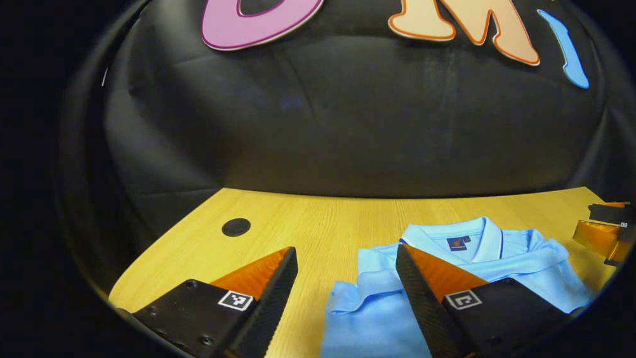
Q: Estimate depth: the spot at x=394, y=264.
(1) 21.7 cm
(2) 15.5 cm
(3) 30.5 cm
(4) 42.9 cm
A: (1)
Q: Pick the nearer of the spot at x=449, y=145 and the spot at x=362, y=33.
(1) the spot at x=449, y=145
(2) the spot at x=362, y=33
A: (2)
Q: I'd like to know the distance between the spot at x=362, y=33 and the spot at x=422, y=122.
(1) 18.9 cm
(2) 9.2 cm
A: (1)
